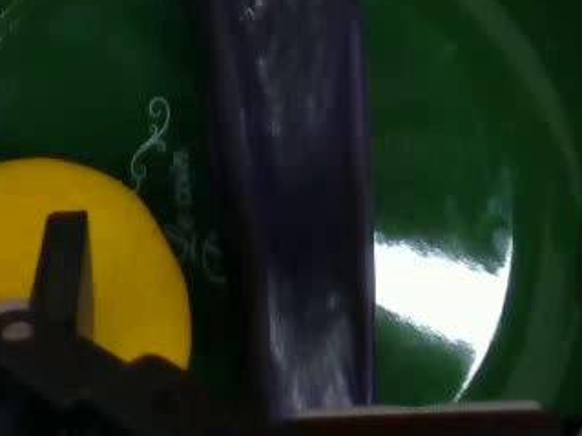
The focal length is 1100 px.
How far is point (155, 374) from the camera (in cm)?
11.9
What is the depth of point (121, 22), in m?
0.28
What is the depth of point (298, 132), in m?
0.25
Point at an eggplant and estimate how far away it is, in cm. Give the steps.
Pixel: (289, 145)
Endpoints: (215, 147), (368, 132)
Size in pixels = sqrt((368 - 215)^2 + (147 - 132)^2) = 154 px
Real size ≈ 3.5 cm
Distance from the camera = focal length * real size / size in pixels = 1100 * 3.5 / 154 = 25.0 cm
